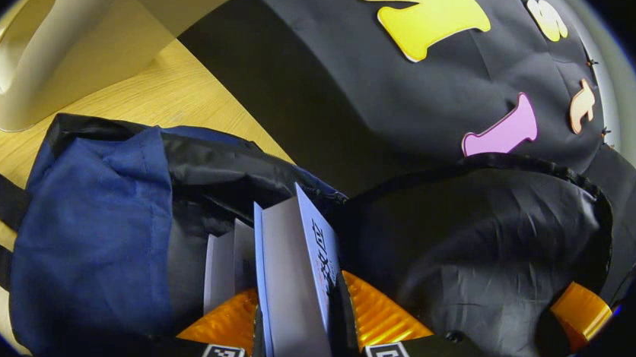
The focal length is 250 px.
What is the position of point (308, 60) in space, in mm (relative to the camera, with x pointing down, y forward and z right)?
(-241, 382, -15)

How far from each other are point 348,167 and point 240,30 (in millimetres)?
395

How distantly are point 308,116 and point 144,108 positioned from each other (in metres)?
0.308

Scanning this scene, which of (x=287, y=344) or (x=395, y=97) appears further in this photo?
(x=395, y=97)

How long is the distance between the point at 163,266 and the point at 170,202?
57 mm

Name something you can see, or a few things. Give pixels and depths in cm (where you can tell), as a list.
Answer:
- cream bookshelf [112,23]
- blue schoolbag [89,244]
- pale book [298,266]: 12.4 cm
- wooden table [180,92]: 28.3 cm

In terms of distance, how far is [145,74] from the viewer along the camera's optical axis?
0.724ft

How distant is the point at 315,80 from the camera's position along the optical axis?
408mm

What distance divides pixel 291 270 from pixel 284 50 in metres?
0.402

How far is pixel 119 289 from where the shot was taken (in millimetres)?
98

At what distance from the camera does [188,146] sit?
0.172 meters

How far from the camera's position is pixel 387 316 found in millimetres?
94

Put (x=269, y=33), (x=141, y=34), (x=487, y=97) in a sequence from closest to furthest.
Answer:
(x=141, y=34) → (x=269, y=33) → (x=487, y=97)

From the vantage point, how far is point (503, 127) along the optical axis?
44.8cm

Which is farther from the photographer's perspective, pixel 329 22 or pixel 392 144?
pixel 392 144

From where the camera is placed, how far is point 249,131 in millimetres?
418

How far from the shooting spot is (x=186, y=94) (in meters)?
0.294

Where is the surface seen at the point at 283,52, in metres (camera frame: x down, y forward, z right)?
(-0.255, 0.370, -0.059)
